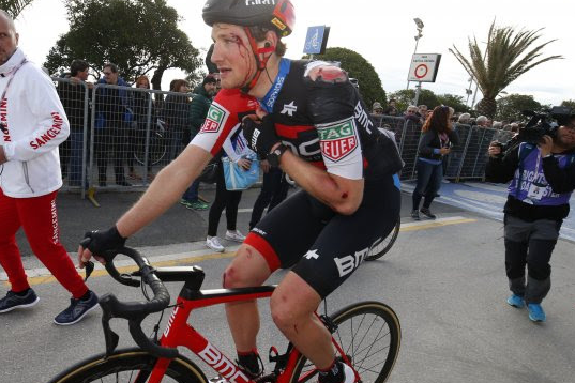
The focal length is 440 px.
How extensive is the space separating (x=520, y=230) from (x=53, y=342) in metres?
4.46

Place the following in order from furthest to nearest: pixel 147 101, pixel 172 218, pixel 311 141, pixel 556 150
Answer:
1. pixel 147 101
2. pixel 172 218
3. pixel 556 150
4. pixel 311 141

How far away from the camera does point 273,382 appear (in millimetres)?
2318

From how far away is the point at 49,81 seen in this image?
10.2 feet

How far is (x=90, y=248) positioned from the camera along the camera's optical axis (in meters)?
1.66

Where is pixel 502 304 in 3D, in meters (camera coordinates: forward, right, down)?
(4.93, 2.30, 1.23)

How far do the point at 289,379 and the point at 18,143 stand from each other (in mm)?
2370

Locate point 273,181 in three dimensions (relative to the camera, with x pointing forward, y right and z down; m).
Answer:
(5.97, -0.20, -0.13)

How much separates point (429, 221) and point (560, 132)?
158 inches

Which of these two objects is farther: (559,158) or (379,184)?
(559,158)

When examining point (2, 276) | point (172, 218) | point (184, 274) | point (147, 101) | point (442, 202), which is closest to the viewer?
point (184, 274)

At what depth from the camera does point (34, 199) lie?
9.78 feet

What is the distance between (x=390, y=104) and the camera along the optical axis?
43.5ft

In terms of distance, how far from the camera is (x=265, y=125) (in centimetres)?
181

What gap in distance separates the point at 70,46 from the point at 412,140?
1945 cm

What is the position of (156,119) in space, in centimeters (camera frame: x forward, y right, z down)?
(756, -227, -125)

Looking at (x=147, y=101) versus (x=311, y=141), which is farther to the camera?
(x=147, y=101)

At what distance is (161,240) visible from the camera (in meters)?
5.37

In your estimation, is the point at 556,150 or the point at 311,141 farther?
the point at 556,150

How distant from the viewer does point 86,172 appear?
21.6 feet

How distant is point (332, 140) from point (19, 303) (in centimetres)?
290

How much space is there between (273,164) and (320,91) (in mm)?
415

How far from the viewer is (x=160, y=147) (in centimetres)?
765
